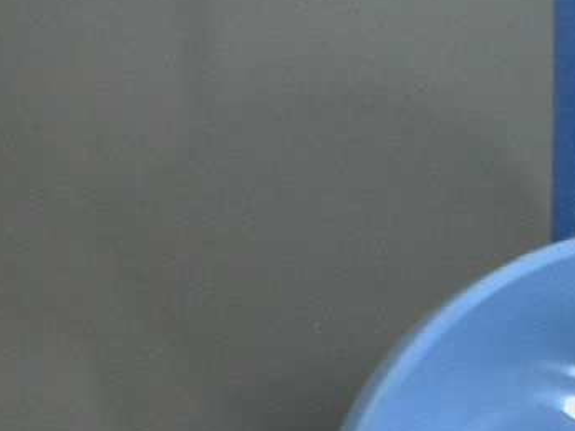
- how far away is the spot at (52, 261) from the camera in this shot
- About 212 mm
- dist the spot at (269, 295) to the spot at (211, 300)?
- About 17 mm
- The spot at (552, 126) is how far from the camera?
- About 237 mm
